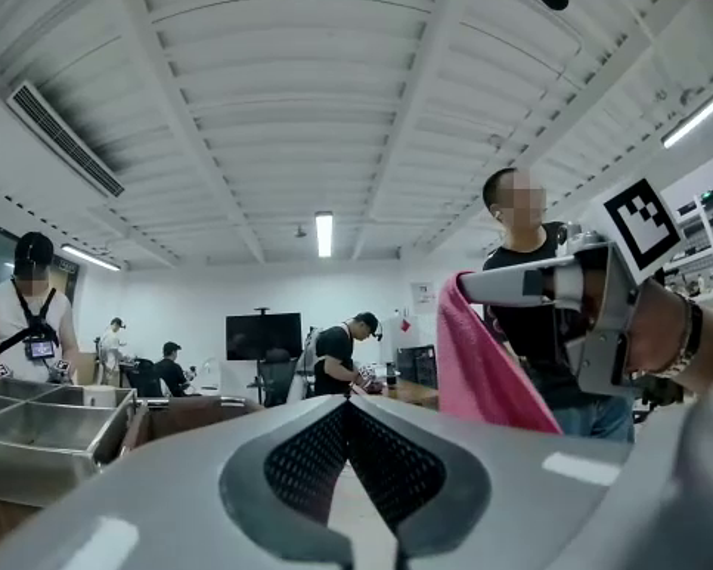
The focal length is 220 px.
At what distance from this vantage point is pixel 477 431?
2.59 inches

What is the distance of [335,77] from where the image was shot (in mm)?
1336

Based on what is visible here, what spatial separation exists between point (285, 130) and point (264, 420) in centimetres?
227.4

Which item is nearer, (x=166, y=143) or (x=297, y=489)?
(x=297, y=489)

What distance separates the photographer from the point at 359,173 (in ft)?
7.72

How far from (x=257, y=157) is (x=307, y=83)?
2.944 ft

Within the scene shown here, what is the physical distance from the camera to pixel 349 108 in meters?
1.61

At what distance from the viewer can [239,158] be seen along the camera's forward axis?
6.230 ft

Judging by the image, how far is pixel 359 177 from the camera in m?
2.41

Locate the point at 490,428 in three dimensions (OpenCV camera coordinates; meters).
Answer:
(0.049, 0.052, 0.066)

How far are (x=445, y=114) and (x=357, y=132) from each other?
814mm

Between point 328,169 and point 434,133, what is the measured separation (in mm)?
1141

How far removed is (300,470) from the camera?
0.07 m

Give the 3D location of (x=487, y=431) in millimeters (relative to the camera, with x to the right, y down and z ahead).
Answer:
(47, 52, 65)

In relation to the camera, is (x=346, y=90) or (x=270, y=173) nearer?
(x=346, y=90)

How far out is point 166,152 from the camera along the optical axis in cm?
161.3

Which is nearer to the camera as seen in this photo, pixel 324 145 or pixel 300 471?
pixel 300 471
